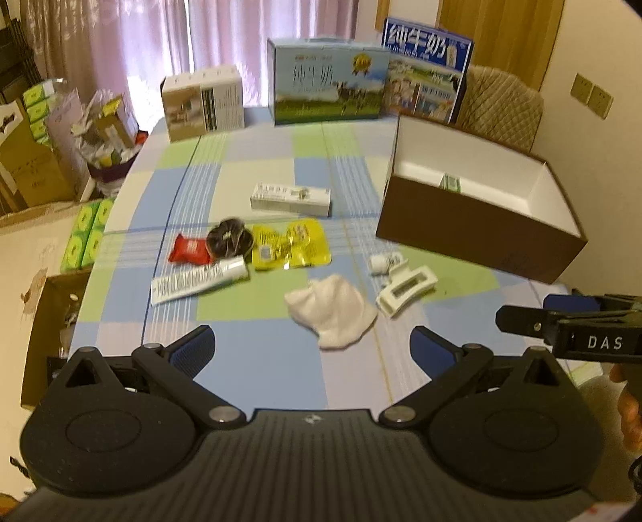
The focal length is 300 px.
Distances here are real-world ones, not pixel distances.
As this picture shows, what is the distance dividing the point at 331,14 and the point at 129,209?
136.7 cm

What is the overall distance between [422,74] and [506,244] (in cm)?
50.6

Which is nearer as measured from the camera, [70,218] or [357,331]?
[357,331]

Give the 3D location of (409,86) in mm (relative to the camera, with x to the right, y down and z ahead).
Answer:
(250, -444, 663)

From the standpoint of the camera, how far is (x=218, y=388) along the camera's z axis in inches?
11.72

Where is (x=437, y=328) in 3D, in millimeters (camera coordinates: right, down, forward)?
(162, 94, 359)

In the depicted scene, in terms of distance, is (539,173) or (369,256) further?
(539,173)

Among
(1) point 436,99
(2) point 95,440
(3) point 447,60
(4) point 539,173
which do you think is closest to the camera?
(2) point 95,440

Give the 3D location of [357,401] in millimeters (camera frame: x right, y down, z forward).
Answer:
(48, 157, 298)

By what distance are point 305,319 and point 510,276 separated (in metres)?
0.35

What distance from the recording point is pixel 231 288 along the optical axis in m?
0.38

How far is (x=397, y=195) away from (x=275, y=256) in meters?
0.18

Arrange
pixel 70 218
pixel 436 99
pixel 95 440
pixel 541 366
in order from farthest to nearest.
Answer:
pixel 70 218, pixel 436 99, pixel 541 366, pixel 95 440

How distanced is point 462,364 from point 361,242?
375 millimetres

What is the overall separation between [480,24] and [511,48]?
0.16 meters

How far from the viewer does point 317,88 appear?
0.61m

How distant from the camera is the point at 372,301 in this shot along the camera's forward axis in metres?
0.39

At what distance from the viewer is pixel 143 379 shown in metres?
0.08

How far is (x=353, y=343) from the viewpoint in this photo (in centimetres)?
34.4

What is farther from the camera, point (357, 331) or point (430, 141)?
point (430, 141)

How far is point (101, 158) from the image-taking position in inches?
35.15

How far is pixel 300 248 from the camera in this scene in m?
0.42

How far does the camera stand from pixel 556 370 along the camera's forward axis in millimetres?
65
